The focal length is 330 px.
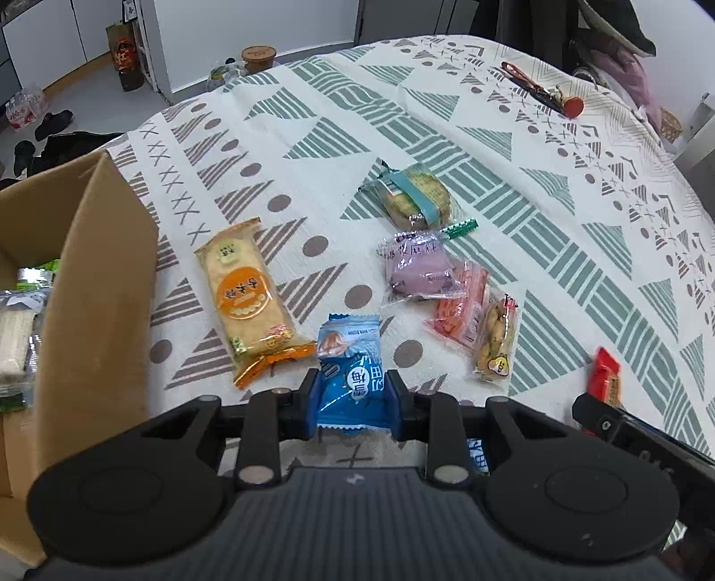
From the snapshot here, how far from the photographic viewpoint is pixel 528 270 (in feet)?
0.754

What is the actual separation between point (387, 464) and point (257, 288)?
12.0cm

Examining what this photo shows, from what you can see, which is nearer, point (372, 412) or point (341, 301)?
point (372, 412)

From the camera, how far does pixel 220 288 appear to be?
7.14 inches

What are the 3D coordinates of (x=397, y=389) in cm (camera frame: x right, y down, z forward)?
(1.6, 3.4, 11.8)

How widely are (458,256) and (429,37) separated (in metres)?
0.491

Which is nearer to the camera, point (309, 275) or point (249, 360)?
point (249, 360)

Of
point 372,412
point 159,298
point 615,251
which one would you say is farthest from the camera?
point 615,251

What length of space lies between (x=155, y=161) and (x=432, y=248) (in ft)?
0.875

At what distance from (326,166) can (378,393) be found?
0.662ft

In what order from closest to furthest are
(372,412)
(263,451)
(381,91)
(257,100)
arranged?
(263,451)
(372,412)
(257,100)
(381,91)

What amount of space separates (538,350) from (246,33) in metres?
1.436

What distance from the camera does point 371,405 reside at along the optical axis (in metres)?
0.134

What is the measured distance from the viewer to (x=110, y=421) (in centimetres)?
11.4

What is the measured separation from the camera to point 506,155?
0.968 feet

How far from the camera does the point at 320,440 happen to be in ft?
0.539

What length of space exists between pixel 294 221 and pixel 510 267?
16.2 cm

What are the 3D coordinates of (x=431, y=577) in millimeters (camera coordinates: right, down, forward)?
(11, 41, 35)

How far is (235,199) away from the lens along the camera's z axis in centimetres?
23.7

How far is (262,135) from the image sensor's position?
0.914 feet

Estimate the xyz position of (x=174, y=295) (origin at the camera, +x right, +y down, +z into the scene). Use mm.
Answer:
(-122, -1, 203)

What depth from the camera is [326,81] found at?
33.9 cm

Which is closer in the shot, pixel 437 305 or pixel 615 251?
pixel 437 305
